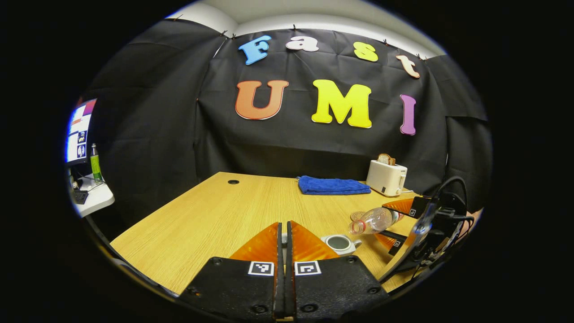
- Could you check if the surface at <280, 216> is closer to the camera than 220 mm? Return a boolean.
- False
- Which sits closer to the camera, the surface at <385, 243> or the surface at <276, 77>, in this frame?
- The surface at <385, 243>
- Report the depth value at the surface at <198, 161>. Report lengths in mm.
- Roughly 783 mm
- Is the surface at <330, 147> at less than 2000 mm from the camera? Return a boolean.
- True
